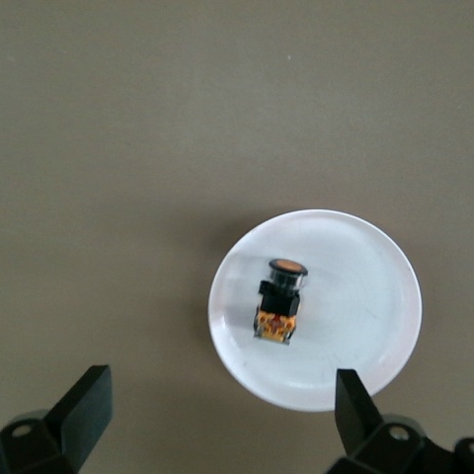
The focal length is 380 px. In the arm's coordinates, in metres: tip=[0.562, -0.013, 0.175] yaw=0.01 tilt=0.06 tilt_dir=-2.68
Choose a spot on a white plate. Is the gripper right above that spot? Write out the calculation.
White plate: pixel (358, 321)
Where the gripper would land: (249, 276)
Gap right in the image ≈ 0.099 m
Gap up in the image ≈ -0.043 m
Image right, in the arm's axes = (cos(yaw), sin(yaw)) = (cos(0.01), sin(0.01)) = (1.000, 0.010)
Image up, in the arm's axes = (-sin(yaw), cos(yaw)) = (-0.010, 1.000)
Move = gap right × image right + gap up × image up = 0.099 × (1.000, 0.010) + (-0.043) × (-0.010, 1.000) = (0.099, -0.042) m
Goal = tip + move = (0.562, -0.013) + (0.099, -0.042) = (0.661, -0.055) m
Distance to move = √(0.099² + (-0.042)²) = 0.108 m
Lined up (within 0.02 m)? 0.108 ≥ 0.02, so no
